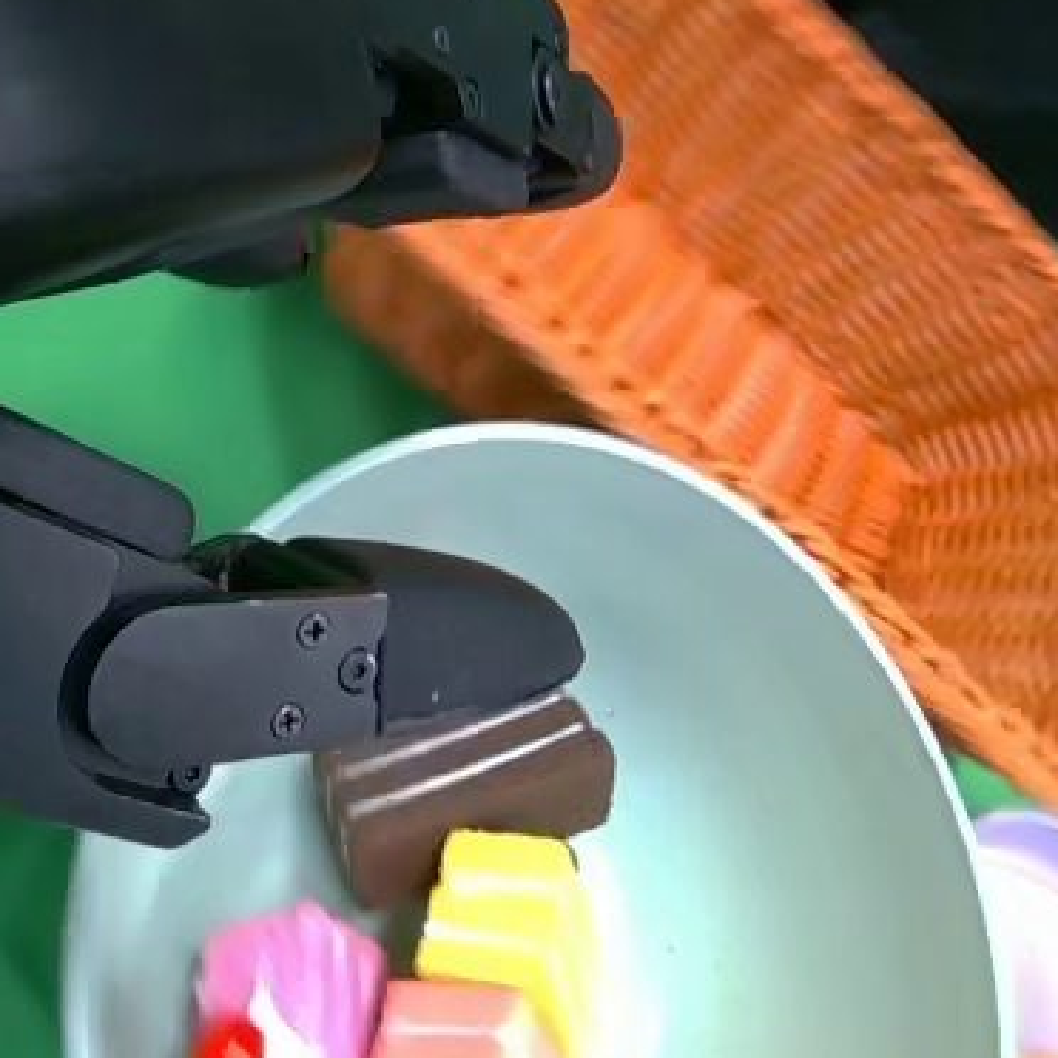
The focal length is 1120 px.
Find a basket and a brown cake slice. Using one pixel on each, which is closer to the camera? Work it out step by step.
Basket: at (840, 308), depth ~ 41.1 cm
Brown cake slice: at (459, 797), depth ~ 24.9 cm
Depths: 24.9 < 41.1
Closer to the camera: brown cake slice
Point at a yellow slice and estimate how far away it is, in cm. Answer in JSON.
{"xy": [513, 925], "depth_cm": 22.9}
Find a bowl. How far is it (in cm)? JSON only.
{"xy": [814, 823], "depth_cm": 28.0}
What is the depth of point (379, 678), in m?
0.14
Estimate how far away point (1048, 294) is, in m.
0.39
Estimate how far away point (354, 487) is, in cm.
21.2
